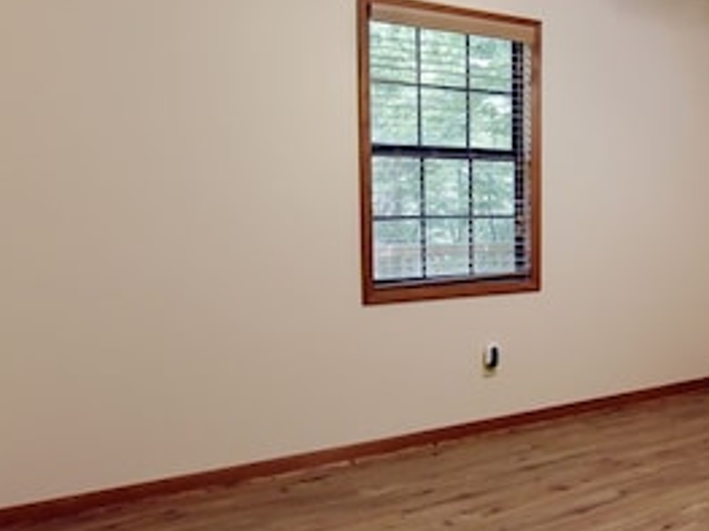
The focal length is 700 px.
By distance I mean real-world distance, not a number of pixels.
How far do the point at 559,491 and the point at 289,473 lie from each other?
1.18m

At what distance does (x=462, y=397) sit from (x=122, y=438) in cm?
153

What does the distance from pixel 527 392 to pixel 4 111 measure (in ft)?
8.56

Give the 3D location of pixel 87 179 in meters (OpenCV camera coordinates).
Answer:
(-0.95, -0.32, 2.85)

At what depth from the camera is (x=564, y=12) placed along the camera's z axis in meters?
3.58

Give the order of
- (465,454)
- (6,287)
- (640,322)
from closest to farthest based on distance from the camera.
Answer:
(6,287), (465,454), (640,322)

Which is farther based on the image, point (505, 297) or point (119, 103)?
point (505, 297)

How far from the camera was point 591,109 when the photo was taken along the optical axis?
369 centimetres

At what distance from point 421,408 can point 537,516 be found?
942mm

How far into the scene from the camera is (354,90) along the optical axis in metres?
3.18

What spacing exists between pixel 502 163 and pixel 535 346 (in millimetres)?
990

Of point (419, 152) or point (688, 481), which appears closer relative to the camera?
point (688, 481)

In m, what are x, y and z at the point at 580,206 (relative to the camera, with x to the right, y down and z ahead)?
(1.27, -0.33, 3.70)

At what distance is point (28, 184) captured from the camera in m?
2.78

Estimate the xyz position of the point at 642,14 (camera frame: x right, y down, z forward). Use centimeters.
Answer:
(167, -144, 377)

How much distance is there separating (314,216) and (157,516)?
1327mm

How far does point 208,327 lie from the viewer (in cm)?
305

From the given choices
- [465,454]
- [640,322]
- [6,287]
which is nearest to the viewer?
[6,287]

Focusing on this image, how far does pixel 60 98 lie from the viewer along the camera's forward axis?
2796 millimetres

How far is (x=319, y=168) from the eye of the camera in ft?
10.4

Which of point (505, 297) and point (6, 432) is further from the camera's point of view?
point (505, 297)

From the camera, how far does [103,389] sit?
2913 mm

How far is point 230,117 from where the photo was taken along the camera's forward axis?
119 inches
